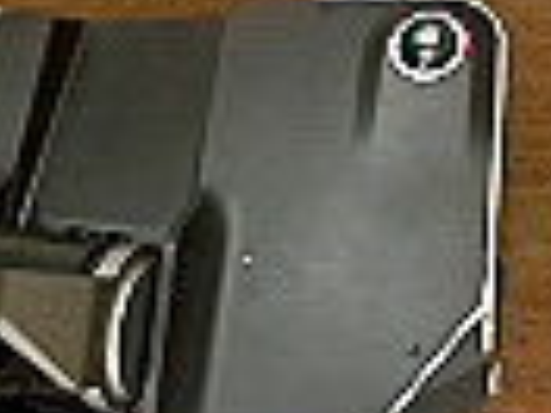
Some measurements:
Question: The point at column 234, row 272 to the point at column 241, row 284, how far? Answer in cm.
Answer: 1.1 centimetres

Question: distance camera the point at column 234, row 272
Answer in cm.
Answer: 44.4 centimetres

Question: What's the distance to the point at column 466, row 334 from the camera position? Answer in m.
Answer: 0.412 metres

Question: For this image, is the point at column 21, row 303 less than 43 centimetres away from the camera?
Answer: yes

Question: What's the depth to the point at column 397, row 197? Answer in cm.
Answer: 44.1 centimetres

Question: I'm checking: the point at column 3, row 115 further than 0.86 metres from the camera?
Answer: no

